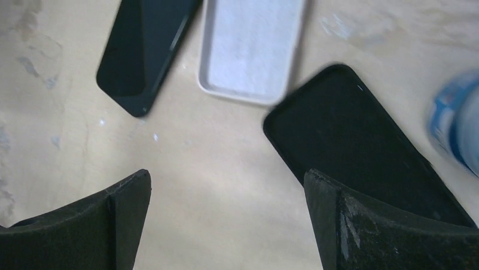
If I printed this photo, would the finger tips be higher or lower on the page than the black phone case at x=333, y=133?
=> The finger tips are lower in the photo.
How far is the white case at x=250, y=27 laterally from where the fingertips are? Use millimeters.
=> Looks like 17 mm to the right.
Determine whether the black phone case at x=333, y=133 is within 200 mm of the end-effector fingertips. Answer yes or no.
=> Yes
